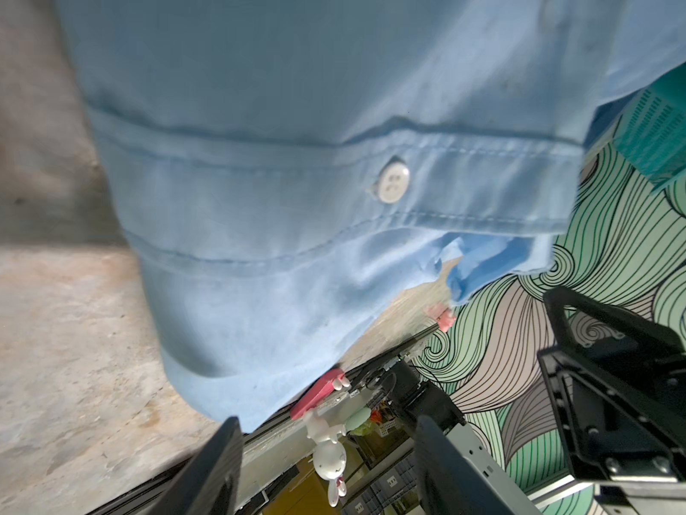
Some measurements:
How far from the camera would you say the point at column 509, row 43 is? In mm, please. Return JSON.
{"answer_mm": 76}

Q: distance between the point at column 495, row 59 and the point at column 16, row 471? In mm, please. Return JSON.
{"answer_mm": 229}

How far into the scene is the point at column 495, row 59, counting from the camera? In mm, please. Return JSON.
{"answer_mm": 77}

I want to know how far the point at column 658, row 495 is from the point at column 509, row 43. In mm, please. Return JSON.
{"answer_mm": 223}

